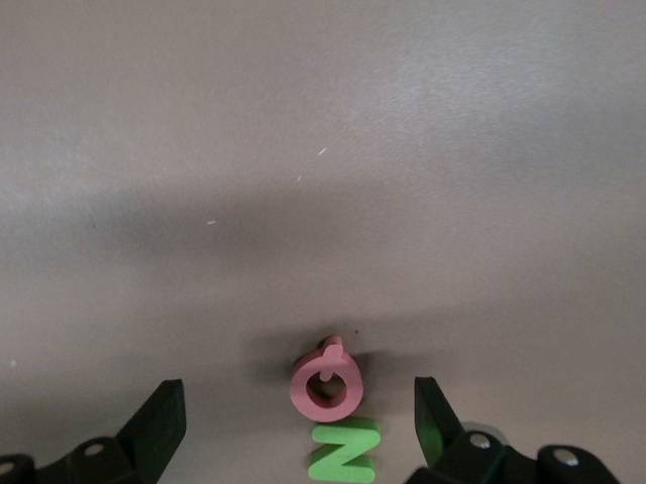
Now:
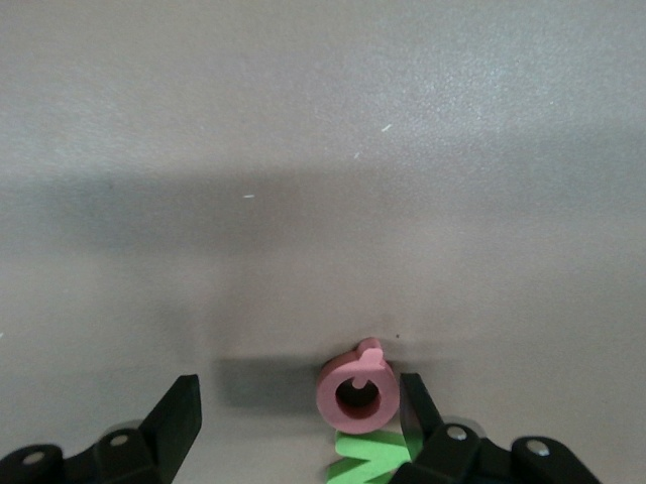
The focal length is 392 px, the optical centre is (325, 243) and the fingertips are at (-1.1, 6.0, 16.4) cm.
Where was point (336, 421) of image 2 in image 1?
[310, 412]
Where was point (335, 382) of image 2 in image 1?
[305, 377]
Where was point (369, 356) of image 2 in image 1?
[331, 351]
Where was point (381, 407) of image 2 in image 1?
[347, 396]
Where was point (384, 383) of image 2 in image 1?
[348, 375]
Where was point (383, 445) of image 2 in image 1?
[354, 430]
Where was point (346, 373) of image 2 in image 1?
[313, 368]
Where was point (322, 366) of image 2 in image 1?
[294, 364]
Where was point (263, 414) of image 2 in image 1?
[245, 411]
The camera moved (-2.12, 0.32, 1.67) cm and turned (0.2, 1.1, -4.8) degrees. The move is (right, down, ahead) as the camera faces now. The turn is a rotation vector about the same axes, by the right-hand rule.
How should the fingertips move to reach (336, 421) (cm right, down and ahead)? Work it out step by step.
In image 1: (310, 412)
Lens distortion: small
Without the rotation = (310, 412) rotated by (-0.2, -1.1, 4.8) degrees = (288, 412)
Shift in x = 288 − 336 = -48 px
Pixels from centre = 288 − 325 = -37 px
Depth = (focal length × move right − pixels from centre × move ahead) / shift = (392 × (-2.12) − (-37) × 1.67) / (-48) = (-831.04 − (-61.79)) / (-48) = -769.25 / (-48) = 16.0 cm
Right of the camera = (x − centre x) × depth / focal length = (336 − 325) × 16.0 / 392 = 0.4 cm
Down from the camera = (y − centre y) × depth / focal length = (421 − 243) × 16.0 / 392 = 7.3 cm
Offset = (right, down, depth) − fingertips = (0.4, 7.3, 16.0) − (-1.1, 6.0, 16.4) = (1.5, 1.3, -0.4) cm
Is that point where the fingertips would close? maybe
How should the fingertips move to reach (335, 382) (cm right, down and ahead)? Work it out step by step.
In image 1: (305, 377)
Lens distortion: small
Without the rotation = (305, 377) rotated by (-0.2, -1.1, 4.8) degrees = (286, 376)
Shift in x = 286 − 335 = -49 px
Pixels from centre = 286 − 325 = -39 px
Depth = (focal length × move right − pixels from centre × move ahead) / shift = (392 × (-2.12) − (-39) × 1.67) / (-49) = (-831.04 − (-65.13)) / (-49) = -765.91 / (-49) = 15.6 cm
Right of the camera = (x − centre x) × depth / focal length = (335 − 325) × 15.6 / 392 = 0.4 cm
Down from the camera = (y − centre y) × depth / focal length = (382 − 243) × 15.6 / 392 = 5.5 cm
Offset = (right, down, depth) − fingertips = (0.4, 5.5, 15.6) − (-1.1, 6.0, 16.4) = (1.5, -0.5, -0.8) cm
Is that point where the fingertips would close? yes
